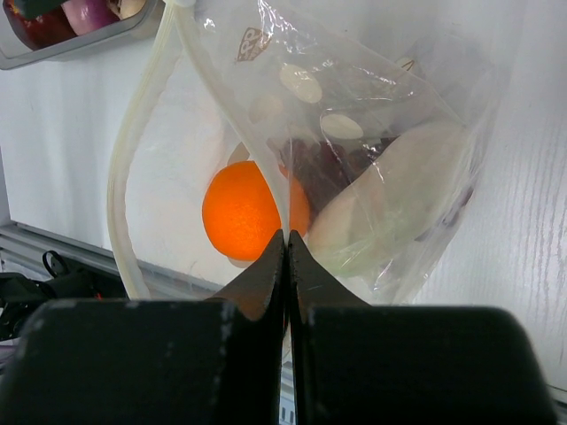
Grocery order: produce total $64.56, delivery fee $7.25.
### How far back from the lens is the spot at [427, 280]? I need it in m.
Approx. 0.279 meters

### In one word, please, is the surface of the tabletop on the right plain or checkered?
Plain

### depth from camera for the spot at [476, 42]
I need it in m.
Approx. 0.236 meters

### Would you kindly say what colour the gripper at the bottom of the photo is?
The gripper is black.

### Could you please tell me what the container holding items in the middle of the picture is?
A clear plastic bag

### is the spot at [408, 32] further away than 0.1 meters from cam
Yep

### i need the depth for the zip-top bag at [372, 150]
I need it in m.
Approx. 0.278 meters

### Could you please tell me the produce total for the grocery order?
$64.56

